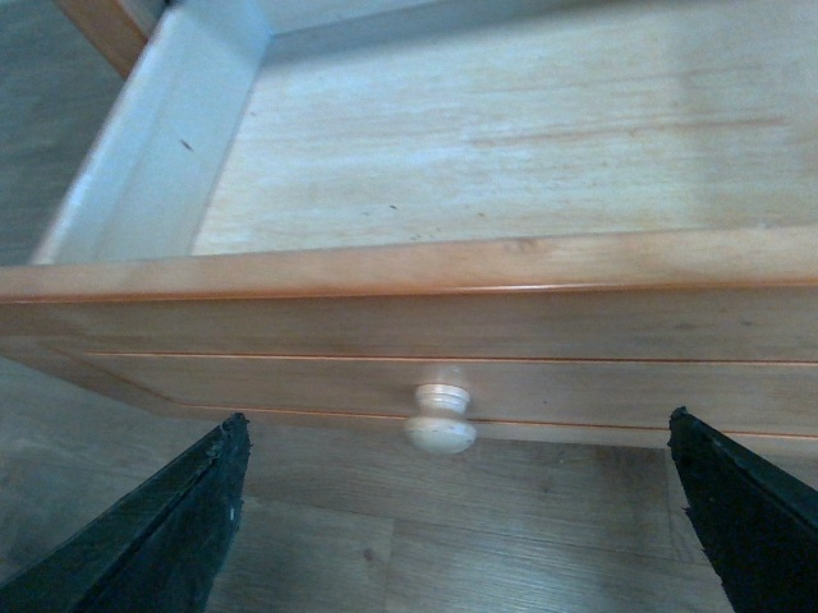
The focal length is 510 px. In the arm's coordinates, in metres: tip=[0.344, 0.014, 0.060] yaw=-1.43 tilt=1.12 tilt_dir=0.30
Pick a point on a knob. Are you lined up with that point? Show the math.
Knob: pixel (441, 419)
Where the gripper would land if lowered vertically: (561, 585)
Gap right in the picture ≈ -0.016 m
Gap up in the picture ≈ 0.024 m
Picture right, in the arm's axes = (cos(yaw), sin(yaw)) = (cos(-1.43), sin(-1.43)) = (0.140, -0.990)
Picture up, in the arm's axes = (-sin(yaw), cos(yaw)) = (0.990, 0.140)
Move = gap right * picture right + gap up * picture up = -0.016 * (0.140, -0.990) + 0.024 * (0.990, 0.140) = (0.022, 0.019) m
Goal = tip + move = (0.344, 0.014) + (0.022, 0.019) = (0.366, 0.033) m
Distance to move = sqrt(0.022^2 + 0.019^2) = 0.029 m
Lined up (within 0.02 m)? 0.029 >= 0.02, so no
